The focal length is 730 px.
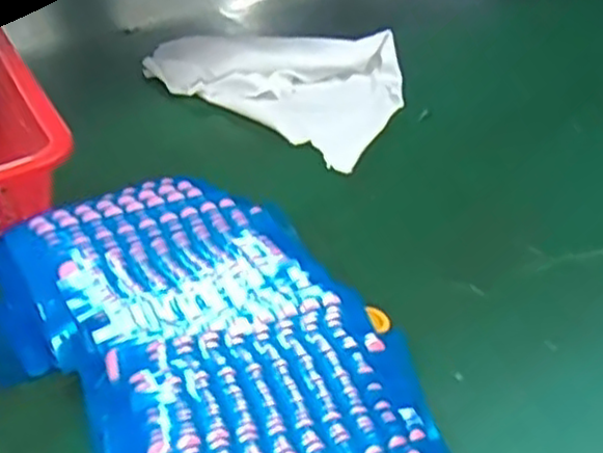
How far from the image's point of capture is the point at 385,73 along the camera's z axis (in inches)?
22.51

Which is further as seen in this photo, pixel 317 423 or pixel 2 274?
pixel 2 274

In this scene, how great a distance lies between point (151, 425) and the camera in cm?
30.4

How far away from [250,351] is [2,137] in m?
0.261

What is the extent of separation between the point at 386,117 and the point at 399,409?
0.265m

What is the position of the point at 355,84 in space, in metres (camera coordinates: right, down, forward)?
(0.042, -0.109, 0.562)

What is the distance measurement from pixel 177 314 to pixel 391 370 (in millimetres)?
103

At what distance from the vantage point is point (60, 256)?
0.371 meters

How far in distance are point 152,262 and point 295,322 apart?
0.083 m

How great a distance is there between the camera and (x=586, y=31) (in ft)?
4.379

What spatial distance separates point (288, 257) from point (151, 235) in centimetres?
7.3

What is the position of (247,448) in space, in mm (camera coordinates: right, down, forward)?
(-21, 88, 292)

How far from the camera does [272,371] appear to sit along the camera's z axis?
0.322m

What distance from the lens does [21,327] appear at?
1.196 ft

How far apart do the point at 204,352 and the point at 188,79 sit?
0.280m

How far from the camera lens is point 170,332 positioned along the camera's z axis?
337 mm

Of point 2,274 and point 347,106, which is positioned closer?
point 2,274

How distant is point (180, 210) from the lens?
15.92 inches

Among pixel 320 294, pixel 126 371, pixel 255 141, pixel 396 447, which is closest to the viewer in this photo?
pixel 396 447

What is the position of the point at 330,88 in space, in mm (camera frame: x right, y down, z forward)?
(22, -104, 554)

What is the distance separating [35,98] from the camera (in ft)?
1.378

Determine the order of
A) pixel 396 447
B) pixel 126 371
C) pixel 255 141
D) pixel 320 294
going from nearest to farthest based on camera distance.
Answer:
pixel 396 447
pixel 126 371
pixel 320 294
pixel 255 141

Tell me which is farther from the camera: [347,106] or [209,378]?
[347,106]
